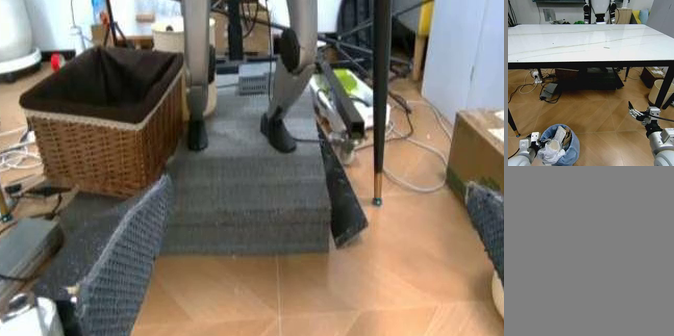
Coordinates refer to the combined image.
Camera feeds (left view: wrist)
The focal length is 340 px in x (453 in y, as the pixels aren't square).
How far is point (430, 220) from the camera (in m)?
1.124
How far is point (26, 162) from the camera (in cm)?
147.9
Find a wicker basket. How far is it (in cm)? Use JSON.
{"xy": [104, 124], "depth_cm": 93.2}
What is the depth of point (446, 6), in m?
1.655
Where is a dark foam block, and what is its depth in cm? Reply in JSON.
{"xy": [248, 190], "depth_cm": 106.3}
